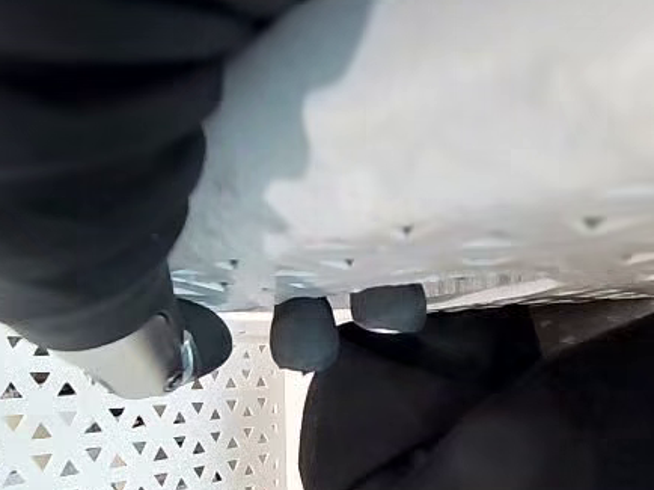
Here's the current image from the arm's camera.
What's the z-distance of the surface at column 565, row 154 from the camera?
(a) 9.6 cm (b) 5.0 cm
(b)
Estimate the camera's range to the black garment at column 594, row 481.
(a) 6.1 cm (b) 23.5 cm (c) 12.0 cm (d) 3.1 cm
(c)
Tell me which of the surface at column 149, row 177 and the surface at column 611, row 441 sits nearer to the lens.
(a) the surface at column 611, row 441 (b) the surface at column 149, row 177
(b)
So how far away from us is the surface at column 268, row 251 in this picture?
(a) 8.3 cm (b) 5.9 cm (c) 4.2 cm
(a)
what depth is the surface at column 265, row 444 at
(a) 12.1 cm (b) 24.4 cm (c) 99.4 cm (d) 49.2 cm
(b)
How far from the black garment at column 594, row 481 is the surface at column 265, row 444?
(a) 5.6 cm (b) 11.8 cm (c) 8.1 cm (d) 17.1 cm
(d)
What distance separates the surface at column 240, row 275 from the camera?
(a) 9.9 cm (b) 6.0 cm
(a)
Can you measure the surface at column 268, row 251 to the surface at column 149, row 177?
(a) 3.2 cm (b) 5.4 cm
(a)
